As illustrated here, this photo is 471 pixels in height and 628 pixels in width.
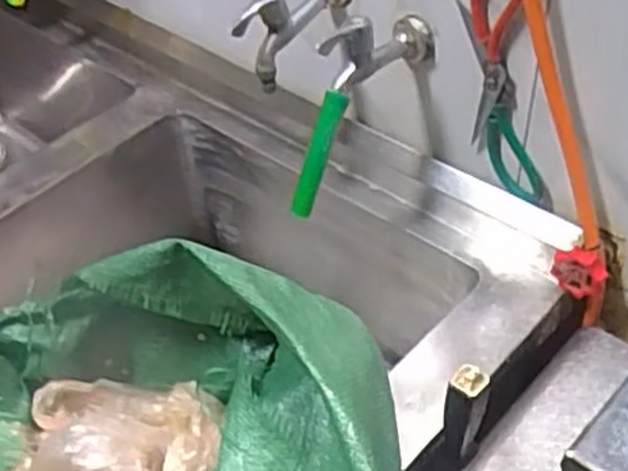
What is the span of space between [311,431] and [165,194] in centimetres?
76.2

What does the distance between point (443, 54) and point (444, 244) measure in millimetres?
215

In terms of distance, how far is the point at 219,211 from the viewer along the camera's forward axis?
4.008 ft

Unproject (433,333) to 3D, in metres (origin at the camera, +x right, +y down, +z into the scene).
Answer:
(0.123, 0.101, 0.821)

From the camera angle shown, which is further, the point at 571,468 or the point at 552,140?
the point at 552,140

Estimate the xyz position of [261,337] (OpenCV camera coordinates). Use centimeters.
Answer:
(-4.3, 8.6, 67.4)

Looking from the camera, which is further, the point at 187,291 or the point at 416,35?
the point at 416,35

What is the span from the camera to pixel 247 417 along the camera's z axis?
1.864 feet

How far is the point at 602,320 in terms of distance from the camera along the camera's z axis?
2.895 ft

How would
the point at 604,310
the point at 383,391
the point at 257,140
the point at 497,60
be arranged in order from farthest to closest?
the point at 257,140 → the point at 604,310 → the point at 497,60 → the point at 383,391

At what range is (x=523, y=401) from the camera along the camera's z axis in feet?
2.575

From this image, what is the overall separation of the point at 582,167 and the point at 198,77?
56.8cm

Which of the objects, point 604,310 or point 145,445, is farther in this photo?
point 604,310

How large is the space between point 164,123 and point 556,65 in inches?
22.29

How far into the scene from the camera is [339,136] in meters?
1.003

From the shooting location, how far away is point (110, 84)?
1.222 m

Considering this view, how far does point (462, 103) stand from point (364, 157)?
165 mm

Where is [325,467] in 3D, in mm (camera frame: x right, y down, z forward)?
(8, 163, 556)

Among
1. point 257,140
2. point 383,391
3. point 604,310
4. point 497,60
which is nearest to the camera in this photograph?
point 383,391

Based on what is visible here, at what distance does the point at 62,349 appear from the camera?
0.683m

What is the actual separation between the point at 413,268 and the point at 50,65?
746 mm

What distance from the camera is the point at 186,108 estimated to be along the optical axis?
115.2cm

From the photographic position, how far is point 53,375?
27.13 inches
